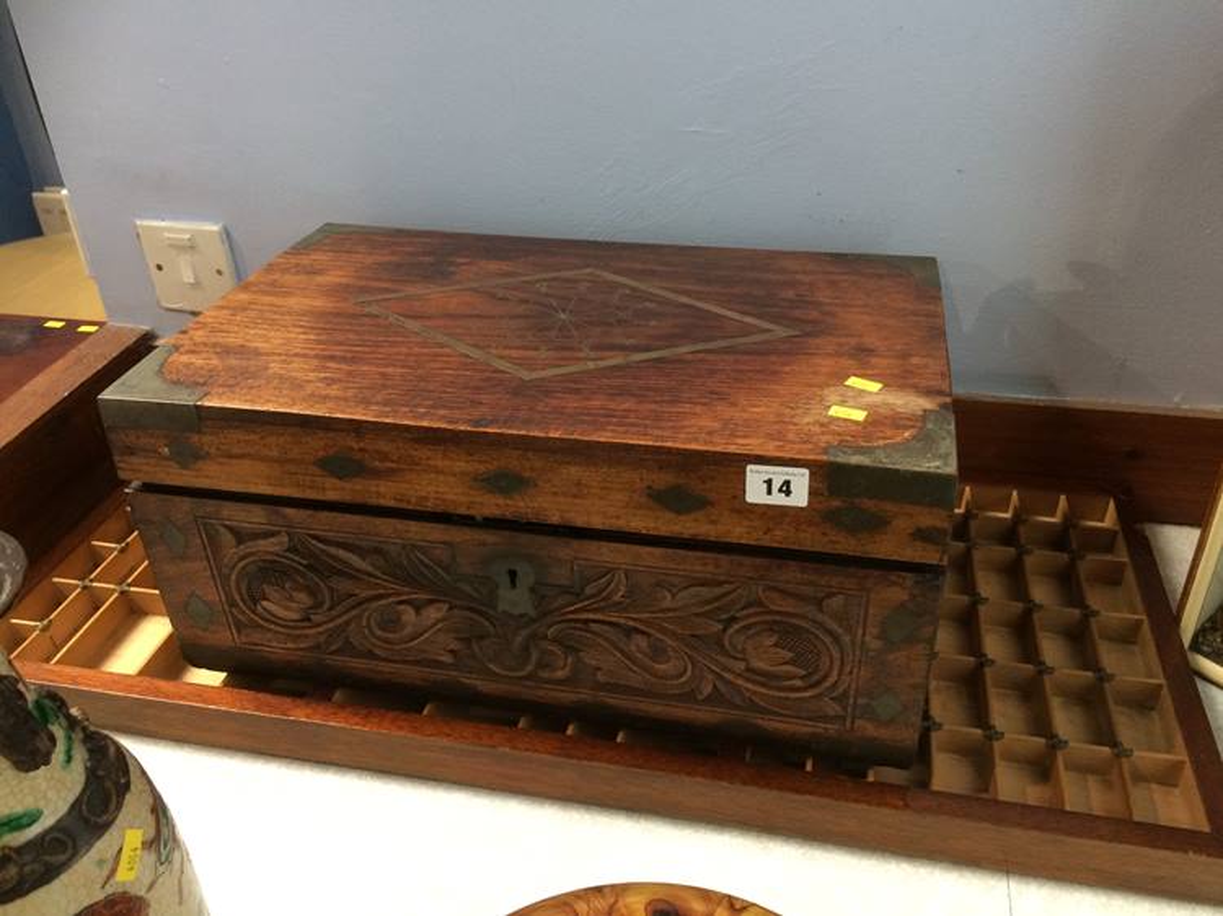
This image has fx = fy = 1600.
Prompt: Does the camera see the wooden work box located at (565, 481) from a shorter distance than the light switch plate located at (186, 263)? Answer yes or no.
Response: yes

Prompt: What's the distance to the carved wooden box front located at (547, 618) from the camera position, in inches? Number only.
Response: 36.7

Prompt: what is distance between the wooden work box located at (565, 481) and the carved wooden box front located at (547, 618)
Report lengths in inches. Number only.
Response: 3.8

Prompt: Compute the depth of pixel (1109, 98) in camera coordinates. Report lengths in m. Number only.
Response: 1.007

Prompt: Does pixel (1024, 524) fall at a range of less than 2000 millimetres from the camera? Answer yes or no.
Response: yes

